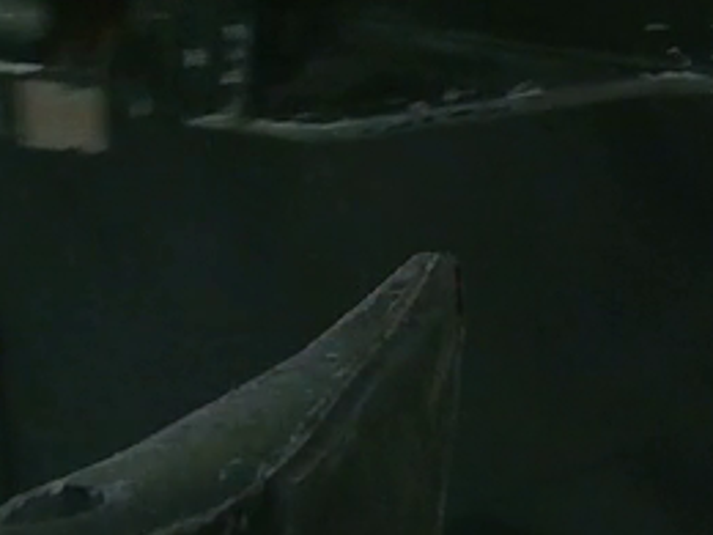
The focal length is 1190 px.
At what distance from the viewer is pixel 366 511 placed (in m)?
0.10

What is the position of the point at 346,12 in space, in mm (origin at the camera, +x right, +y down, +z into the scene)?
(-1, -27, 128)

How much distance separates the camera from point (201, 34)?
118mm

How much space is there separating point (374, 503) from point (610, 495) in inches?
4.45

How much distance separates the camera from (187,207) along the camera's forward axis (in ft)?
0.81

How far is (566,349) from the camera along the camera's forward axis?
0.22 m

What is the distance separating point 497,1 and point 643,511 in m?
0.11

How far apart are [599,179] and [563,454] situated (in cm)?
5.0

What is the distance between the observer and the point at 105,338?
0.818 feet

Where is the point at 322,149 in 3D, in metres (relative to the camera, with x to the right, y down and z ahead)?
(-0.006, -0.023, 0.238)

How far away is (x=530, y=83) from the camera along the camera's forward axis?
135 mm

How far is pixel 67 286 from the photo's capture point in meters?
0.25

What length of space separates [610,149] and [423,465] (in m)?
0.10

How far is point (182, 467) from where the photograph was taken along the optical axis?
0.09 metres

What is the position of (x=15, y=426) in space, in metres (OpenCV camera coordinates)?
(-0.063, 0.030, 0.254)

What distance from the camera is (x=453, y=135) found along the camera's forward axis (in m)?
0.23

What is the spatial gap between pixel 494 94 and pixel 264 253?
11.1 centimetres

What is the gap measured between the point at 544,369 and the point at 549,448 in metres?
0.01

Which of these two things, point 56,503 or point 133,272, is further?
point 133,272
